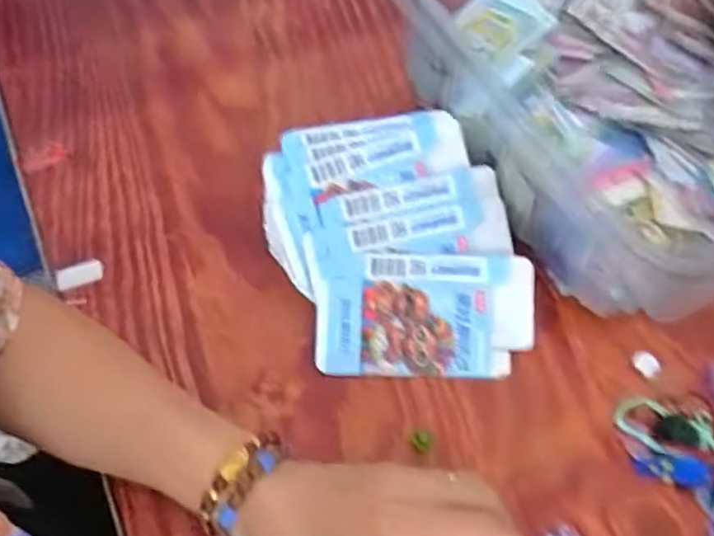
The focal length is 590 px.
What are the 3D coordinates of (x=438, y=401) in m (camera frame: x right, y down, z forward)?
(0.054, 0.089, 0.394)

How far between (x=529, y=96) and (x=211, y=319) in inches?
11.74

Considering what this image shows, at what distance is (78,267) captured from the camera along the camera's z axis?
0.443 m

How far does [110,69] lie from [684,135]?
496 millimetres

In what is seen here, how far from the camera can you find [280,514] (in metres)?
0.292

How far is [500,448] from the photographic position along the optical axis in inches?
14.89

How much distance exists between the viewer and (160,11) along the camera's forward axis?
1.940 ft

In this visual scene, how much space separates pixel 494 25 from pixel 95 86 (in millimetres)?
361

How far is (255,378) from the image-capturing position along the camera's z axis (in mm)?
403

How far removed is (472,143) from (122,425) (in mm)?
318

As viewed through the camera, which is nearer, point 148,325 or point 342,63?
point 148,325

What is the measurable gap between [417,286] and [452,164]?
9.6cm

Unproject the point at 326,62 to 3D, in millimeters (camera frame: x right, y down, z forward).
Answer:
(-29, -199, 574)

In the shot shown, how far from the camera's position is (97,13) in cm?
59.1

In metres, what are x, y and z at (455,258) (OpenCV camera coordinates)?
(0.070, -0.007, 0.418)

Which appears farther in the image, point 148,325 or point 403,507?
point 148,325

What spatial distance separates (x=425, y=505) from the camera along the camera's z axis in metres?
0.283

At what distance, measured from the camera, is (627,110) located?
44.8 cm

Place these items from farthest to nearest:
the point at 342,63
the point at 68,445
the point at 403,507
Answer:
the point at 342,63, the point at 68,445, the point at 403,507

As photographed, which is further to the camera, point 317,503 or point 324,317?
point 324,317

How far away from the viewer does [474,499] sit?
288mm

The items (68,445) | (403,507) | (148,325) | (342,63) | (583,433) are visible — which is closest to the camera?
(403,507)

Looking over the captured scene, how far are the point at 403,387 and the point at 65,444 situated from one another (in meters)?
0.208
